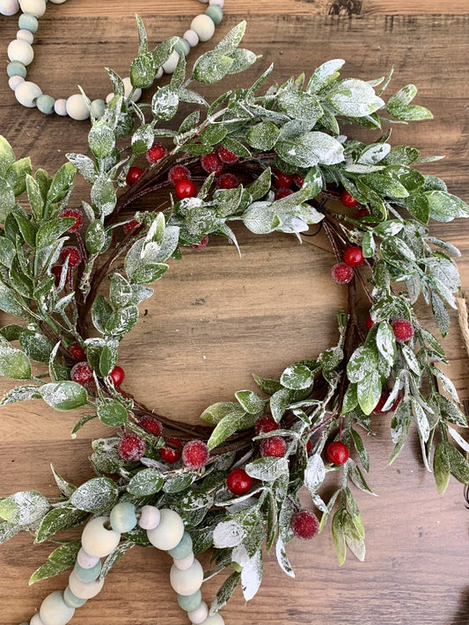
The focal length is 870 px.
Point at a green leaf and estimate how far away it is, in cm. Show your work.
Location: (57, 562)
Edge pixels: (29, 584), (81, 543)
Span in pixels = √((81 - 29)² + (584 - 543)²) = 66 px
True span ≈ 3.5 cm
Distance = focal length · true span / span in pixels = 870 · 3.5 / 66 = 46.1 cm
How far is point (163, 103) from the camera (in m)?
0.468
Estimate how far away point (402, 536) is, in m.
0.509
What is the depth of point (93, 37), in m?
0.546
